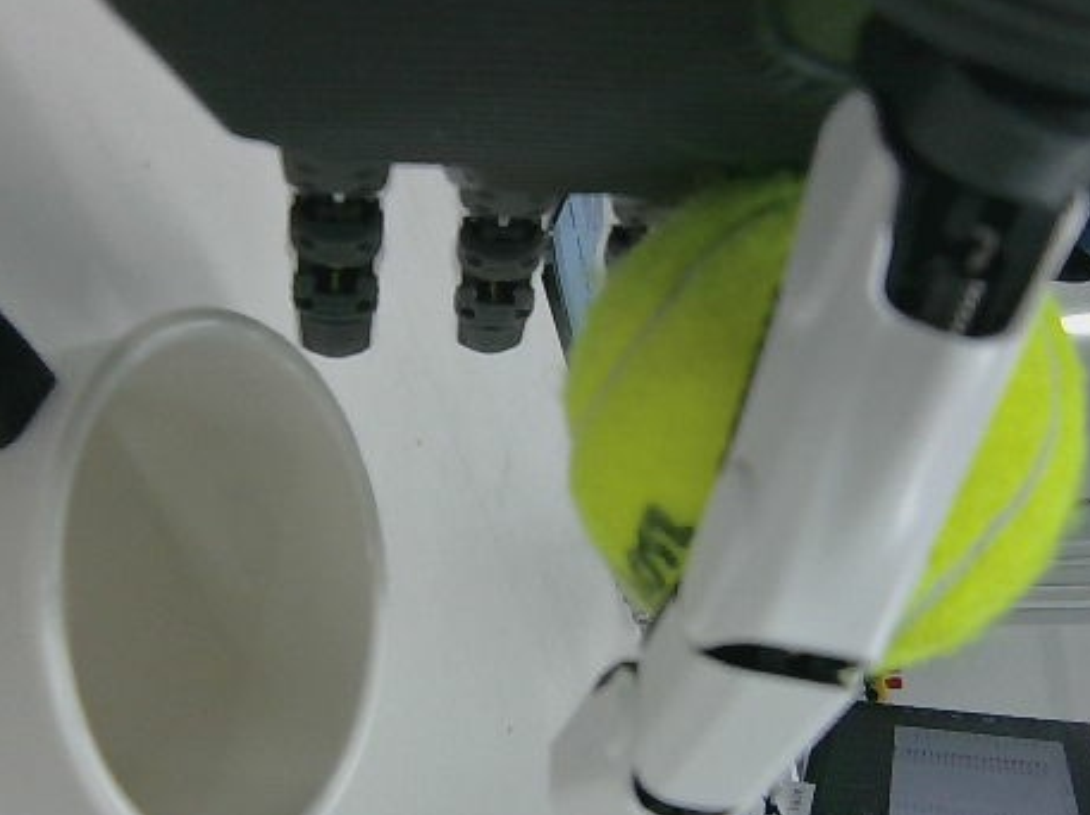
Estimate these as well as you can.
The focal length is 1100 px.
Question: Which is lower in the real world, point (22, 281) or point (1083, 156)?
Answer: Point (22, 281).

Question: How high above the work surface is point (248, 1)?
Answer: 6.2 inches.

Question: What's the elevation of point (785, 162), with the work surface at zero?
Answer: 7.5 inches.

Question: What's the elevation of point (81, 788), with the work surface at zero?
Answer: 3.5 inches.

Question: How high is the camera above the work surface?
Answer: 8.1 inches.

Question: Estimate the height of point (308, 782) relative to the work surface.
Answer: 3.4 inches.

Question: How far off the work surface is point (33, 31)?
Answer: 0.0 inches.

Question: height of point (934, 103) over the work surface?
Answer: 8.0 inches.

